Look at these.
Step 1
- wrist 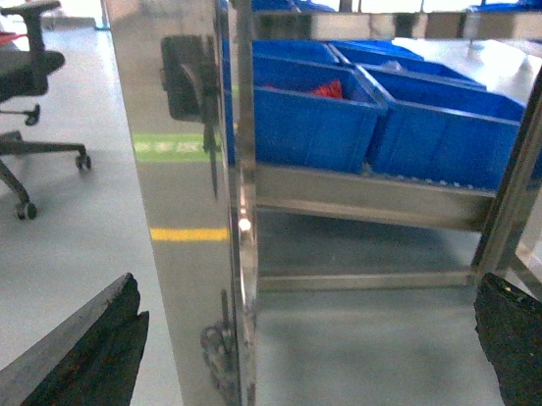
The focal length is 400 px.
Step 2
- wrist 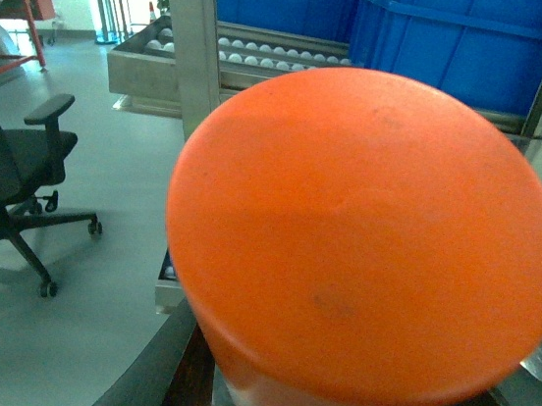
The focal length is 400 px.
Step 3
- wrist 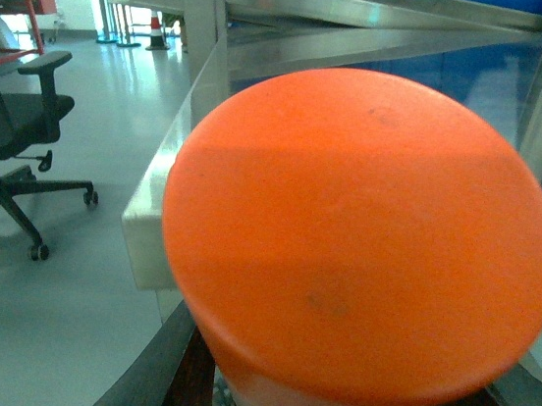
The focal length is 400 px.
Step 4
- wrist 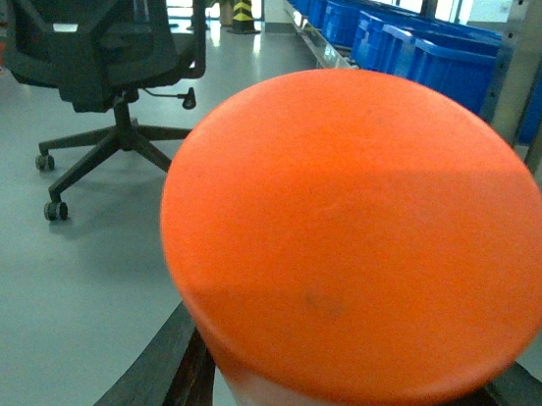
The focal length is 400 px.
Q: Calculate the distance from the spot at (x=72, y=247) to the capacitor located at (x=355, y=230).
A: roughly 1.122 meters
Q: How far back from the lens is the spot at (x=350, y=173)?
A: roughly 0.068 meters
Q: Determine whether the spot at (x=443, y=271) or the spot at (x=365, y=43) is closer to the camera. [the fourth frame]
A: the spot at (x=443, y=271)
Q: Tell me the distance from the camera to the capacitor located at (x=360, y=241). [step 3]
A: roughly 0.060 meters
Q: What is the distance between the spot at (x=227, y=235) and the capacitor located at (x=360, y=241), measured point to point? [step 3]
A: roughly 0.020 meters
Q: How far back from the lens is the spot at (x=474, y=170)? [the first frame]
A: roughly 0.927 meters
